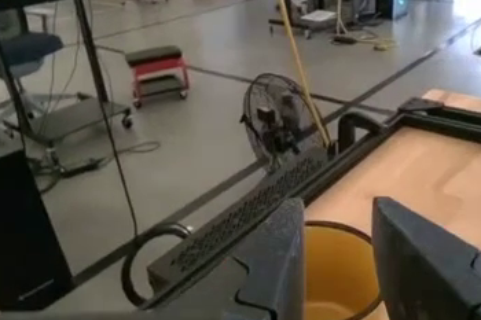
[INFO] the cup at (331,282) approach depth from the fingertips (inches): 9.1
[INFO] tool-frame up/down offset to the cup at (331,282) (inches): down: 8.1
